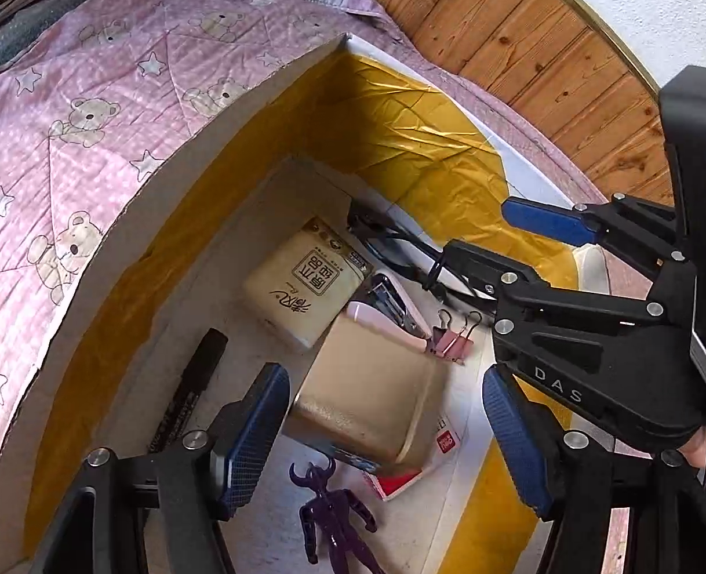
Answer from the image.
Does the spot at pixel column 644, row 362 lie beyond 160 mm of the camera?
no
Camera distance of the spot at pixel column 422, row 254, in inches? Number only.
10.6
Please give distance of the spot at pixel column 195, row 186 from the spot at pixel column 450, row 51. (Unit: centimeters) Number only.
48.2
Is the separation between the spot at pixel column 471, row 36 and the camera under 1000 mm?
yes
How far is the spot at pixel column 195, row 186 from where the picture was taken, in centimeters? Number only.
13.3
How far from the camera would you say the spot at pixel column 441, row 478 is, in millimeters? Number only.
221
